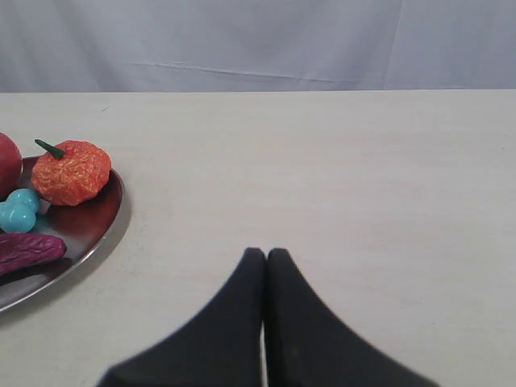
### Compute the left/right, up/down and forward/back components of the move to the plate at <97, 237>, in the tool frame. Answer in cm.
left: 15.2 centimeters, down: 11.5 centimeters, forward: 24.1 centimeters

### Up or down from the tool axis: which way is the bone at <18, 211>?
down

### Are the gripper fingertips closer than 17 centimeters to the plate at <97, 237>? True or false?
false

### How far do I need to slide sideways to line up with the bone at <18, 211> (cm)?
left: 23.7 centimeters

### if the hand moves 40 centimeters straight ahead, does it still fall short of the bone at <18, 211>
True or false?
false

